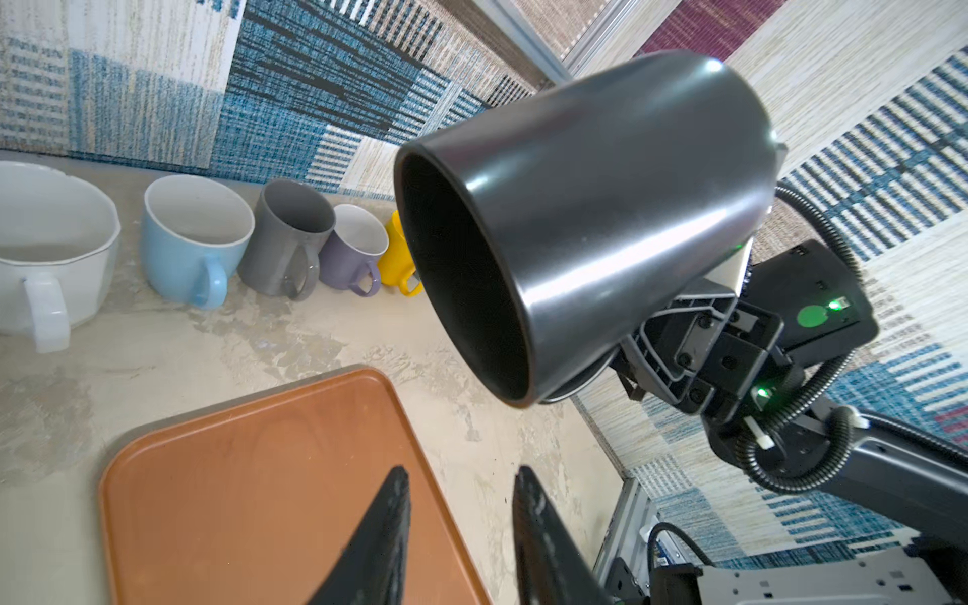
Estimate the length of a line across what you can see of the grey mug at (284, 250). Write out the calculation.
Physical span ≈ 13.1 cm
Endpoints: (271, 294), (304, 185)
Span in pixels = √((304 − 271)² + (294 − 185)²) = 114 px
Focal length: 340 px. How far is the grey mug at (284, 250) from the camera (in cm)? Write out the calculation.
Depth = focal length × physical span ÷ span in pixels = 340 × 13.1 ÷ 114 = 39.1 cm
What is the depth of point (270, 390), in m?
0.37
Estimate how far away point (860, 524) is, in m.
0.54
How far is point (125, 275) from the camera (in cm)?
34.0
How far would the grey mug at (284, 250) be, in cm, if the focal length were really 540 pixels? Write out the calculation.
Depth = focal length × physical span ÷ span in pixels = 540 × 13.1 ÷ 114 = 62.1 cm
